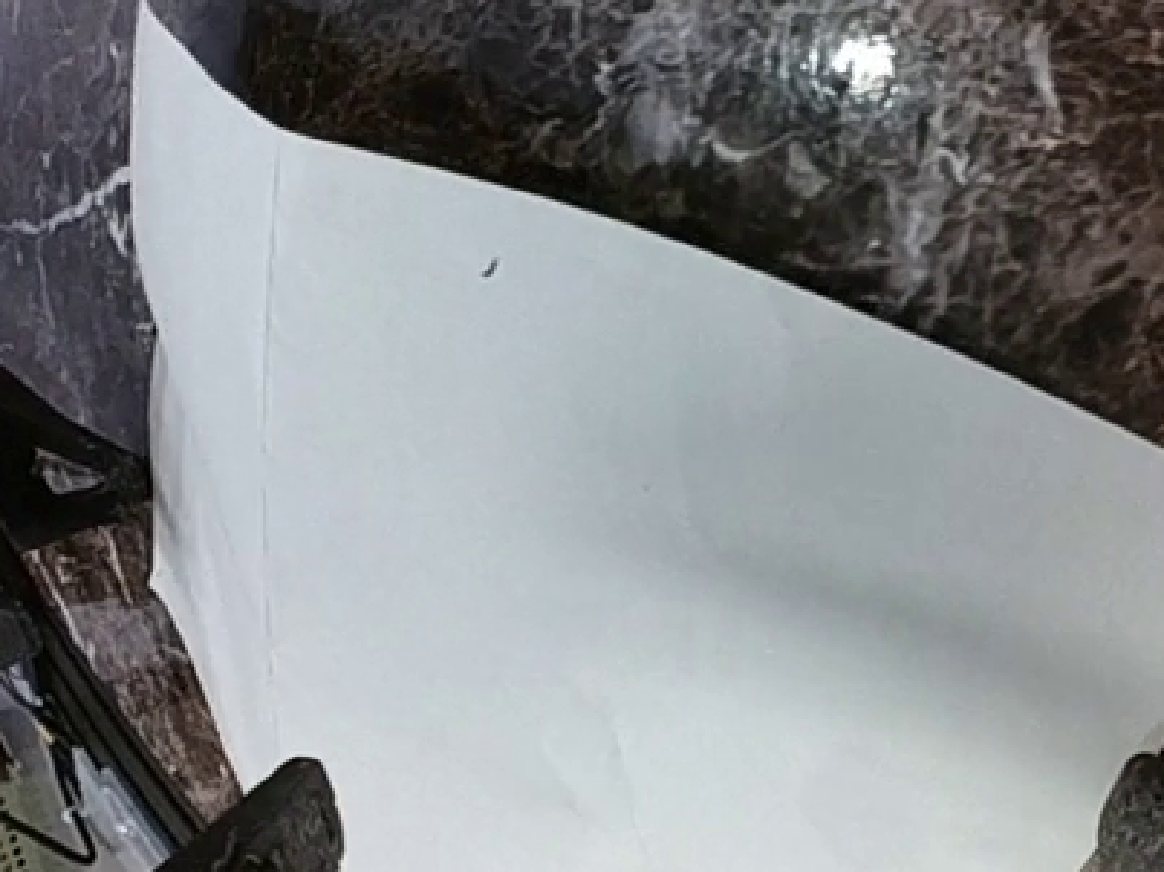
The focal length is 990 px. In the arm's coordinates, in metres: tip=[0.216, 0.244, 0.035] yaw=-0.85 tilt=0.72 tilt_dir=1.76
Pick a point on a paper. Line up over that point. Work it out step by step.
Paper: pixel (723, 642)
Spot straight below the gripper: (852, 722)
Offset right in the image: about -0.020 m
Offset up in the image: about 0.006 m
Image right, in the arm's axes = (cos(yaw), sin(yaw)) = (cos(-0.85), sin(-0.85)) = (0.660, -0.751)
Image up, in the arm's axes = (-sin(yaw), cos(yaw)) = (0.751, 0.660)
Move = offset right * image right + offset up * image up = -0.020 * (0.660, -0.751) + 0.006 * (0.751, 0.660) = (-0.009, 0.019) m
Target = tip + move = (0.216, 0.244) + (-0.009, 0.019) = (0.207, 0.263) m
Length of the move = sqrt((-0.009)^2 + 0.019^2) = 0.021 m
Lined up to begin with (within 0.02 m)? 0.021 >= 0.02, so no
